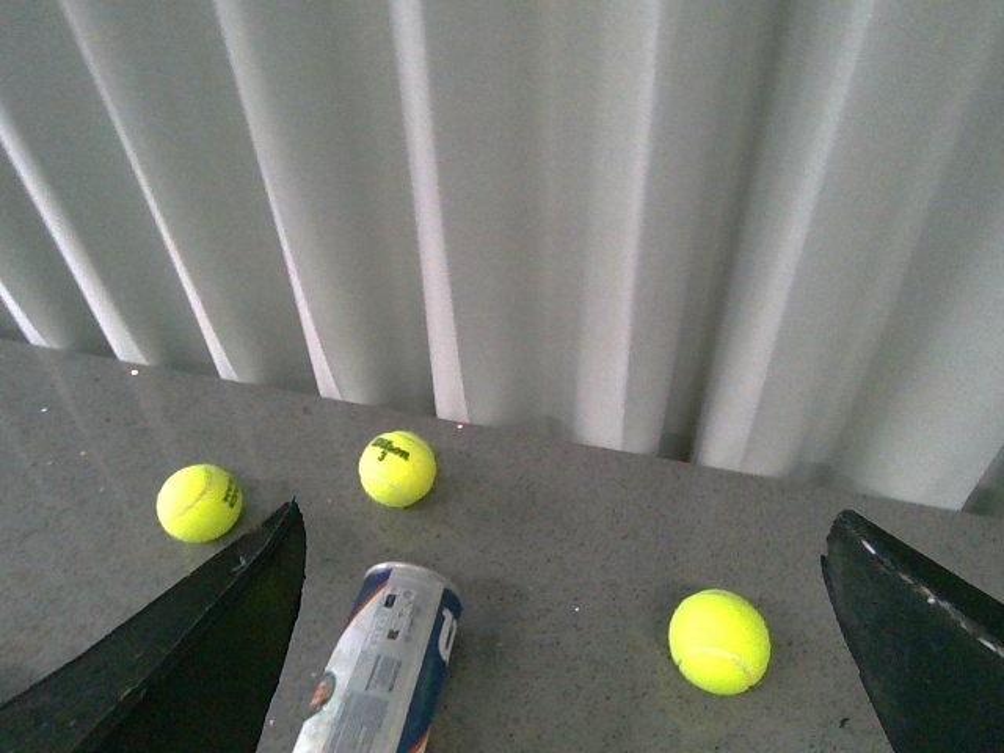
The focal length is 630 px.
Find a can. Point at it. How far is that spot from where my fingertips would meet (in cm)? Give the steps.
Where the fingertips would meet: at (551, 524), depth ~ 10.0 cm
Can: at (385, 673), depth ~ 38.1 cm
Forward = object depth - fingertip depth = 38.1 - 10.0 = 28.1 cm
Right of the fingertips ~ -8.0 cm
Down from the fingertips ~ 15.5 cm
Straight-line distance = sqrt(forward**2 + right**2 + down**2) = sqrt(28.1**2 + (-8.0)**2 + 15.5**2) = 33.1 cm
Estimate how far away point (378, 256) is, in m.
0.61
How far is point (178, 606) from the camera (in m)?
0.07
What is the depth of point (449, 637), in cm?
42.2
